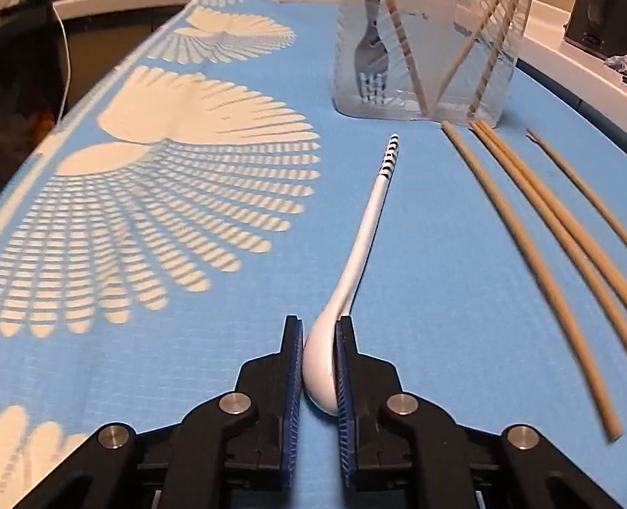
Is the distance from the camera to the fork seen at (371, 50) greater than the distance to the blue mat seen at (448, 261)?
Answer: yes
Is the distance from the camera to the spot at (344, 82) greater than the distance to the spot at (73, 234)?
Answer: yes
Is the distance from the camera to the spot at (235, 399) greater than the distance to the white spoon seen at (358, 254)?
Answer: no
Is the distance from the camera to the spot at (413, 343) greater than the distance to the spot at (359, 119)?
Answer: no
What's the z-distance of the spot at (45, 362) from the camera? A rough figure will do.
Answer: Its depth is about 11 cm.
